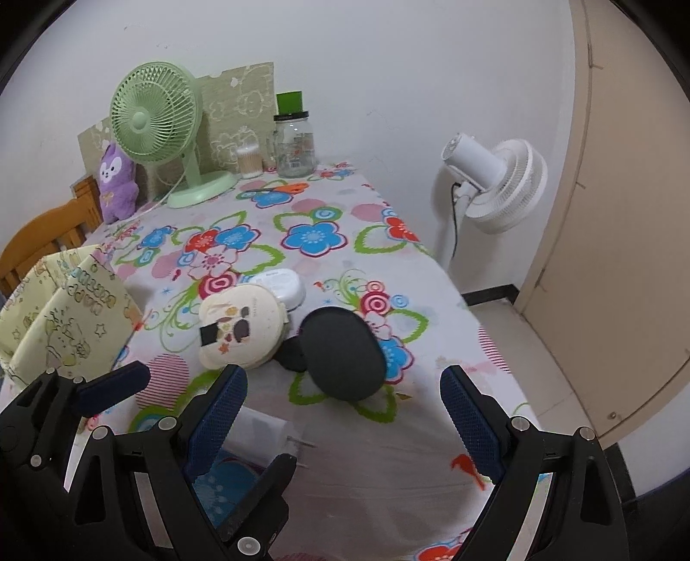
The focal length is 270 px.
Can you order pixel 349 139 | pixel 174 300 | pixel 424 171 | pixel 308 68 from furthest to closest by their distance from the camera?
1. pixel 424 171
2. pixel 349 139
3. pixel 308 68
4. pixel 174 300

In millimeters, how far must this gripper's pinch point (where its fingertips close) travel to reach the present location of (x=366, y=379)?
41

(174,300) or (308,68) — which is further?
(308,68)

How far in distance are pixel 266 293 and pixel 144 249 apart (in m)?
0.298

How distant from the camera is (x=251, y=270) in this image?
0.917ft

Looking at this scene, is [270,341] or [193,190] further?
[193,190]

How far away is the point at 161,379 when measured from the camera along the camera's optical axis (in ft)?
0.580

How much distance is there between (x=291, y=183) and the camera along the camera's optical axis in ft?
1.608

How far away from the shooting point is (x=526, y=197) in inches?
18.02

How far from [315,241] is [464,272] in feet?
2.941

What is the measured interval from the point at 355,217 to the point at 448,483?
1.083 feet

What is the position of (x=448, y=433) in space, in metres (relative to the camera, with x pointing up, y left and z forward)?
(-0.090, -0.069, 0.146)

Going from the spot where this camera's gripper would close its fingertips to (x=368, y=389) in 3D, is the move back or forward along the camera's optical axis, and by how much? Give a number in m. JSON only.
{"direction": "forward", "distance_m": 0.030}

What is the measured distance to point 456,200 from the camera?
609mm

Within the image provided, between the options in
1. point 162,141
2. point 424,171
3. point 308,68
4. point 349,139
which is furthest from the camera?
point 424,171

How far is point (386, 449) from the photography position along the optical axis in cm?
14.3

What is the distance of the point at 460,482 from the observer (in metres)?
0.120

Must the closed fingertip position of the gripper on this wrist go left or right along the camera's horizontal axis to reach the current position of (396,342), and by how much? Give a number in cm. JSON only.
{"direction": "right", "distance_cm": 4.1}

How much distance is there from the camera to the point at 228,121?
50.1 centimetres

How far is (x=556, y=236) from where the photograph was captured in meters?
0.822

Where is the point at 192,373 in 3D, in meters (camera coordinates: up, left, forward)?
(-0.063, 0.121, 0.183)

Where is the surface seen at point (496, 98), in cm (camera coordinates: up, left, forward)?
(59.8, -46.6, 53.8)

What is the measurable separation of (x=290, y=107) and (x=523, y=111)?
2.470 feet

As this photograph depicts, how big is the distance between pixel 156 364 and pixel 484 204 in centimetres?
70.4

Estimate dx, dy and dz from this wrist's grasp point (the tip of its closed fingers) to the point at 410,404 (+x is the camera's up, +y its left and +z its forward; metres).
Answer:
(-0.037, -0.045, 0.035)

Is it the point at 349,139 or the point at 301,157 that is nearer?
the point at 301,157

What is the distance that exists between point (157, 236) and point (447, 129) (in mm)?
761
